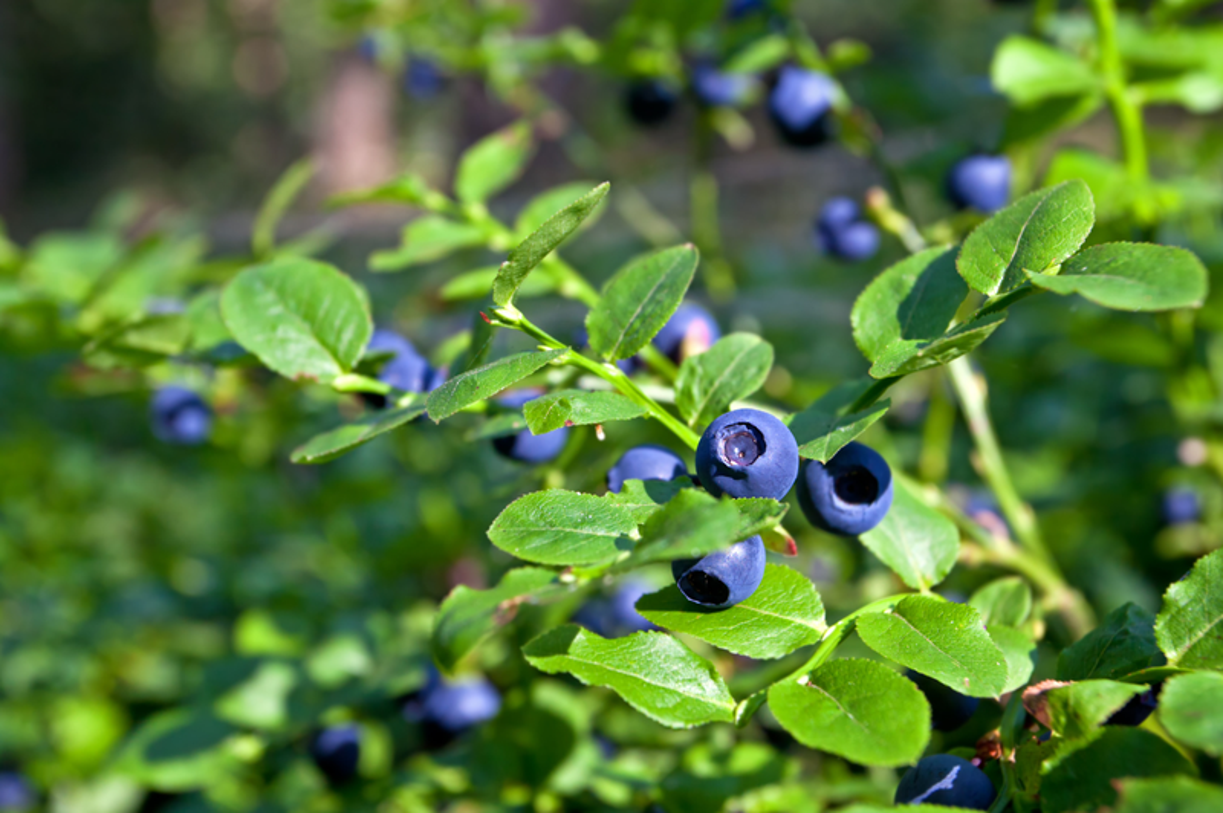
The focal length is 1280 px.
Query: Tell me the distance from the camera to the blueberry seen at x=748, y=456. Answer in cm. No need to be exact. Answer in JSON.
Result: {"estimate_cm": 11}
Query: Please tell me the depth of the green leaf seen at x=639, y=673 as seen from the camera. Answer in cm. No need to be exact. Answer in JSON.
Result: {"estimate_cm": 11}
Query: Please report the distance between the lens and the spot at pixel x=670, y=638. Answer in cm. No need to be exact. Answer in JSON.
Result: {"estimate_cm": 11}
